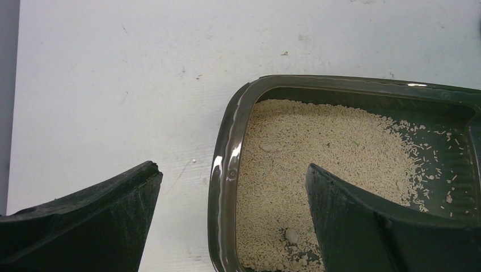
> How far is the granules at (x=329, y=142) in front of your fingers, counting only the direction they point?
Approx. 13 cm.
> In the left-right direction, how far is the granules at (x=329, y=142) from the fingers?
Approximately 13 cm right.
